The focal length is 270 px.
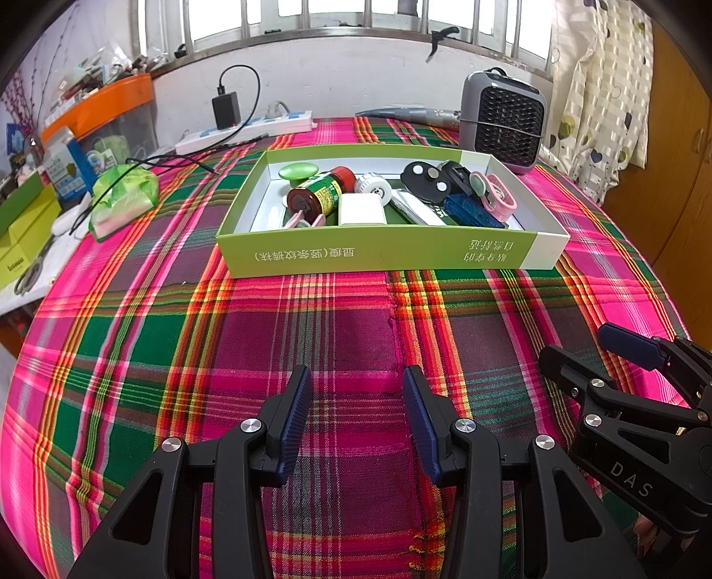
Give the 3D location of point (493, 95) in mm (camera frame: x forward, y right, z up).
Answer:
(219, 160, 240)

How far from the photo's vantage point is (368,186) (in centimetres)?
19.7

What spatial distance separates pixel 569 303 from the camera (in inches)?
6.12

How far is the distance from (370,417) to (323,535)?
5.8 cm

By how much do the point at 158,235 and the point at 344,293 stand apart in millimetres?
199

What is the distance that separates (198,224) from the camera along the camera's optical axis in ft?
0.699

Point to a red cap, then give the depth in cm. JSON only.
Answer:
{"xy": [344, 177], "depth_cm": 20.0}

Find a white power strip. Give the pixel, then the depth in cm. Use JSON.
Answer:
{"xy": [249, 129], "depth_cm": 36.6}

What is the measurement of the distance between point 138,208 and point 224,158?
0.153 meters

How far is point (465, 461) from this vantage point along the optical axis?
0.064 m

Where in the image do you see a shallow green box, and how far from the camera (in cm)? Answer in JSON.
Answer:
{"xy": [383, 256], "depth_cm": 16.0}

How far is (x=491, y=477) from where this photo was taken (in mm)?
53

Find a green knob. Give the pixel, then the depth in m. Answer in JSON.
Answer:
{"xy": [297, 172], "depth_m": 0.198}

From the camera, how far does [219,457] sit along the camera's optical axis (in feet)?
0.200

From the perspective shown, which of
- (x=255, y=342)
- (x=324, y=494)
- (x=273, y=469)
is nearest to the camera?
(x=273, y=469)

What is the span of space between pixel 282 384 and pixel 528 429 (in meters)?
0.124

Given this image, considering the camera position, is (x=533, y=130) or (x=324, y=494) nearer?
(x=324, y=494)

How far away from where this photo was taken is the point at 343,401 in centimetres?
11.9

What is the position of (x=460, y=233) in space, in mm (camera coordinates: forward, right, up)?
(148, 61, 40)

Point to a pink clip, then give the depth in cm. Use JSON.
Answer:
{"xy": [501, 198], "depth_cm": 19.1}

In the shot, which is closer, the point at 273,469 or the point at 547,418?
the point at 273,469

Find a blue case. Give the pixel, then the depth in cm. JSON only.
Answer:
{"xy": [473, 210], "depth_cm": 19.3}

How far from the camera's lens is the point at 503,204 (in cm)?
17.8
